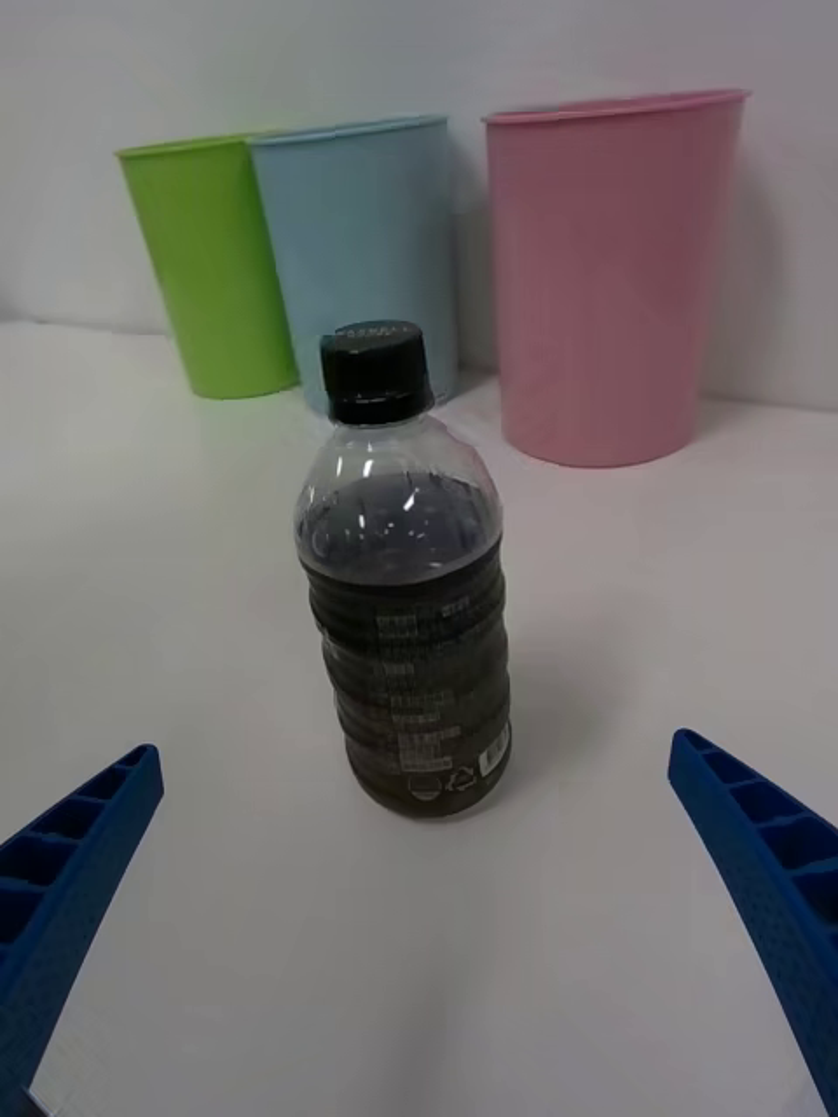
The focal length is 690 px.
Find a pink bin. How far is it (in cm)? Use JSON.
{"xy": [606, 253], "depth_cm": 41.5}
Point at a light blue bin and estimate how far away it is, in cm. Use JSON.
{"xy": [350, 222], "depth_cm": 51.2}
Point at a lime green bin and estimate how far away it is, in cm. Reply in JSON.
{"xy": [205, 231], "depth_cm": 59.1}
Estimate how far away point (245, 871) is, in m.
0.26
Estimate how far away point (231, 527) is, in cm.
47.5
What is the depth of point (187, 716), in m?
0.33
